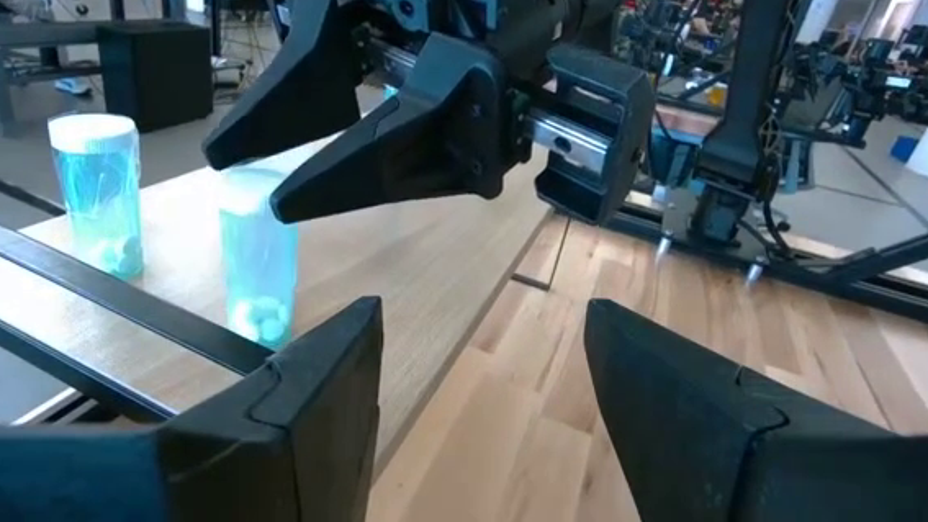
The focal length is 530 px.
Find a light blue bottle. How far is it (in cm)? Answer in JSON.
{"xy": [94, 139], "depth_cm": 18.7}
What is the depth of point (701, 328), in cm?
52.1
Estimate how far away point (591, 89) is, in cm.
17.0
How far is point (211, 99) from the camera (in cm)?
333.3
